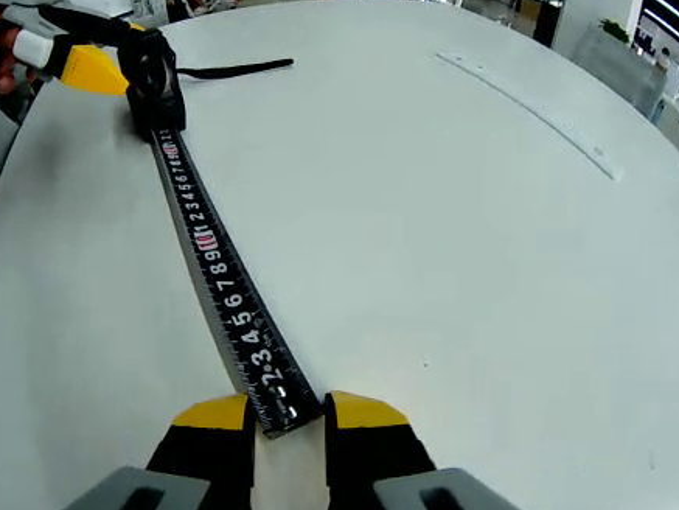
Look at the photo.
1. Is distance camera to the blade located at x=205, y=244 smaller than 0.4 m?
Yes.
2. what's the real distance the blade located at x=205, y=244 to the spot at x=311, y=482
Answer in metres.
Roughly 0.122 m.
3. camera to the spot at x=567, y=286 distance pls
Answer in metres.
Roughly 0.175 m.
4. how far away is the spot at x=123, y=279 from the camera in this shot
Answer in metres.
Roughly 0.150 m.
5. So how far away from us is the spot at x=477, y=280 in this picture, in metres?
Roughly 0.172 m.
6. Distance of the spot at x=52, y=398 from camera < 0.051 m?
No.
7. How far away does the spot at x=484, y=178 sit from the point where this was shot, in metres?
Roughly 0.227 m.
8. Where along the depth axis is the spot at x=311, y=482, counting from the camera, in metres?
Roughly 0.107 m.
